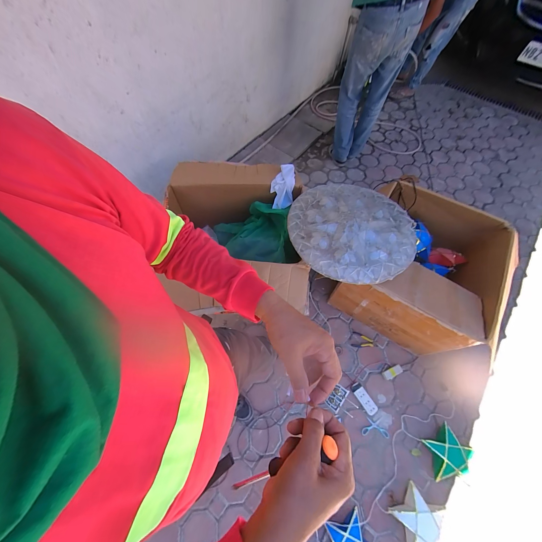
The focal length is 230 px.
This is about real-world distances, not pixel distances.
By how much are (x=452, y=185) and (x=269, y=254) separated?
6.638 ft

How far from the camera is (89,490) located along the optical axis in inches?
6.45

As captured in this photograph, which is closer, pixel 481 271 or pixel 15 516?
pixel 15 516

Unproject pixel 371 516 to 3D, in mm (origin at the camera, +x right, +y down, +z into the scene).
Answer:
(461, 1129, 1058)

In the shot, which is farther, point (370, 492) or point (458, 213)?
point (458, 213)

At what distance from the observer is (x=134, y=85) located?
1168mm

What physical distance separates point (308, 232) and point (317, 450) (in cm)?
97.9

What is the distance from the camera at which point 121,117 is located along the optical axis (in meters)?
1.207

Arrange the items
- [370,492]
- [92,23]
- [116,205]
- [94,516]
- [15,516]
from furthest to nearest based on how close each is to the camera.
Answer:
1. [370,492]
2. [92,23]
3. [116,205]
4. [94,516]
5. [15,516]

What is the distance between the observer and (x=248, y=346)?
670mm

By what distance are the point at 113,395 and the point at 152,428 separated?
0.087 m

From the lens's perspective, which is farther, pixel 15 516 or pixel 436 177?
pixel 436 177

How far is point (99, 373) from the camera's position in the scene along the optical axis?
14.5 centimetres

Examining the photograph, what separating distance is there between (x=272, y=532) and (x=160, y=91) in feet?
5.747

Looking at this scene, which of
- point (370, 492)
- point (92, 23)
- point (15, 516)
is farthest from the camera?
point (370, 492)

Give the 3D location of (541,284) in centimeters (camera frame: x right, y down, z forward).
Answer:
(198.5, 10.0, 169.1)

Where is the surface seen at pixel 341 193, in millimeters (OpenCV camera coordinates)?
(408, -449, 1338)

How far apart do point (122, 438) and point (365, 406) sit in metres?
1.399

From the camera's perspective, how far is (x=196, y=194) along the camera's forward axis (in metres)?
1.370

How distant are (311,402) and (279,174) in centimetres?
131.5

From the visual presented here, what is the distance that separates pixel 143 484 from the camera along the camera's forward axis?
207mm

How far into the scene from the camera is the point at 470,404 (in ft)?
3.923

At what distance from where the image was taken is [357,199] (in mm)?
1266
